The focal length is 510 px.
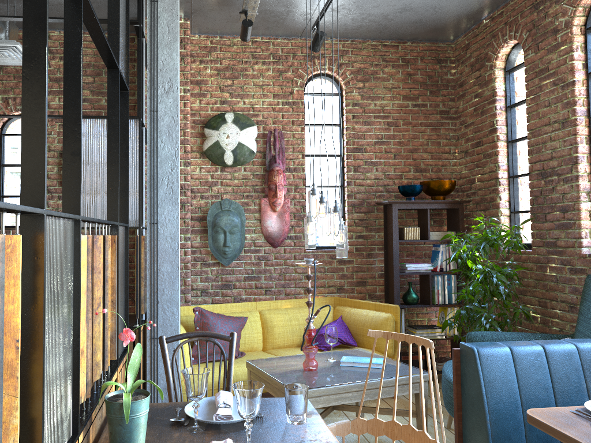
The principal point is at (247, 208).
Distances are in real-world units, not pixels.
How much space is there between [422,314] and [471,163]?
1.55m

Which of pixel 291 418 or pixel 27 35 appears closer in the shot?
pixel 27 35

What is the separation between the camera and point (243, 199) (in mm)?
4901

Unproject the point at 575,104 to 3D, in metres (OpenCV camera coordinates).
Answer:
(2.29, -0.73, 3.56)

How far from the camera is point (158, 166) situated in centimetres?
332

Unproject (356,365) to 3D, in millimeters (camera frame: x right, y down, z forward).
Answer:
(714, 1023, 3299)

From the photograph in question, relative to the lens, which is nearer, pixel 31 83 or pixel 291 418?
pixel 31 83

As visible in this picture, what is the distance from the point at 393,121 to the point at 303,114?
917 mm

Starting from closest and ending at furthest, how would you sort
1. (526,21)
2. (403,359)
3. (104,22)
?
(104,22) → (526,21) → (403,359)

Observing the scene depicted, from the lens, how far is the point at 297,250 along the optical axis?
492cm

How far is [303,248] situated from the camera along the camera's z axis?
16.2 ft

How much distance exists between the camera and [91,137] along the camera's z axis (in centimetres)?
304

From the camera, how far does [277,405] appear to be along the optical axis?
191 centimetres

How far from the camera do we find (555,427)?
1.83 metres

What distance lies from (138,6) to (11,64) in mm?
1700

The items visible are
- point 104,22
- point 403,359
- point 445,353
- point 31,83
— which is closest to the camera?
point 31,83

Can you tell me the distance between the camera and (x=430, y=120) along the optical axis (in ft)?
16.9

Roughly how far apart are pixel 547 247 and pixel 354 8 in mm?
2495

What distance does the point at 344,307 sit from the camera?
186 inches

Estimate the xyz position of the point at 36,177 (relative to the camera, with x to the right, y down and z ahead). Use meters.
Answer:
(-0.45, -0.06, 1.08)

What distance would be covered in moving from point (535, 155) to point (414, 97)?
4.82ft

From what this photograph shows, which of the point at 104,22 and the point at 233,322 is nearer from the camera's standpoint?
the point at 104,22

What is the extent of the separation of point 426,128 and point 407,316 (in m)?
1.89
